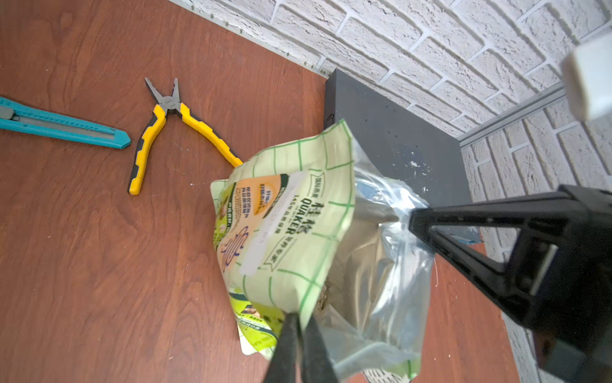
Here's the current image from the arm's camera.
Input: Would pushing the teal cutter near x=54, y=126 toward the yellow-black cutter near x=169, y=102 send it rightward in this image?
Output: Yes
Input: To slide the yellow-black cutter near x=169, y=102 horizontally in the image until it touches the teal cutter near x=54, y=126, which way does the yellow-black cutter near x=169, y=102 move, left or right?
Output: Left
